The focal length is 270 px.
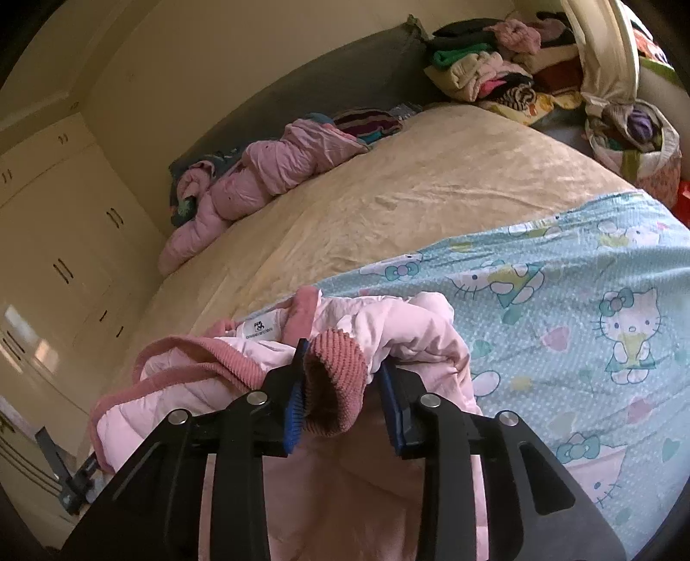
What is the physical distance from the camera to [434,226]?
42.7cm

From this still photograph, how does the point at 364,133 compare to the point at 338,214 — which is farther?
the point at 364,133

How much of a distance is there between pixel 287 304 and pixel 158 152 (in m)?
2.38

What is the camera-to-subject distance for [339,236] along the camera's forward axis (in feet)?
1.83

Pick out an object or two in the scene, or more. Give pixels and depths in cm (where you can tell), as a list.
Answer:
- white neck label (263, 329): 38.3 cm
- jacket (388, 328): 10.1 cm
- full bag (634, 143)

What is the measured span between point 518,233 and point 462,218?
118 millimetres

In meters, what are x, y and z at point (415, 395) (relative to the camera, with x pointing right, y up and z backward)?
(0.023, -0.037, -0.079)

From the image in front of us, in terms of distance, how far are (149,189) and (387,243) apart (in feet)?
8.64

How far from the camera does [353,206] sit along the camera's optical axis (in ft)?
2.12

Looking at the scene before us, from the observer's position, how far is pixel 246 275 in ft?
2.22

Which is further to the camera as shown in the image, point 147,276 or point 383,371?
point 147,276

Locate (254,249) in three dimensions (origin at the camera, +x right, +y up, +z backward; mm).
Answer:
(-282, 107, -803)

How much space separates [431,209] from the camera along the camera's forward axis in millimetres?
471

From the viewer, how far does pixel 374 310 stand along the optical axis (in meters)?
0.11

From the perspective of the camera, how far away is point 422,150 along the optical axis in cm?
72.8

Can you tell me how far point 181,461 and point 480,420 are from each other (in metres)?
0.09

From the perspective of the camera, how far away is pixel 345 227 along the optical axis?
58.2cm
